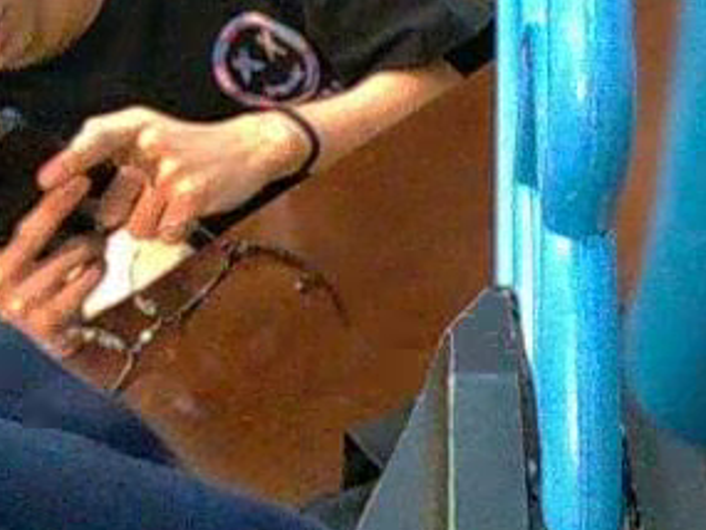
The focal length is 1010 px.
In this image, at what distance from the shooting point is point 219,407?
442 millimetres

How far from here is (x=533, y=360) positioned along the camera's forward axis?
0.083 meters

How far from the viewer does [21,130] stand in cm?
52.6

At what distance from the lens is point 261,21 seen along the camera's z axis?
0.828 m

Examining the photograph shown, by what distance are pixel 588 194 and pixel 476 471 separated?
23mm

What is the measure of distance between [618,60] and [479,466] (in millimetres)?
32

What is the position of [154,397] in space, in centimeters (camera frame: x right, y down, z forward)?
(-9.3, 6.1, 49.5)

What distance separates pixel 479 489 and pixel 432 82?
2.535 feet

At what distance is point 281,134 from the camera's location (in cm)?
68.6

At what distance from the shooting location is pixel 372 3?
823 mm

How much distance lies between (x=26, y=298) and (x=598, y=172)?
57.0 centimetres

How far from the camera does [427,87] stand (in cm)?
81.8

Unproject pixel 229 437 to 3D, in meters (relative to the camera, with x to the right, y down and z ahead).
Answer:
(-0.049, 0.068, 0.420)

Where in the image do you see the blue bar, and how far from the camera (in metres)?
(568,343), 0.070 metres

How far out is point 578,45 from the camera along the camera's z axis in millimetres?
64
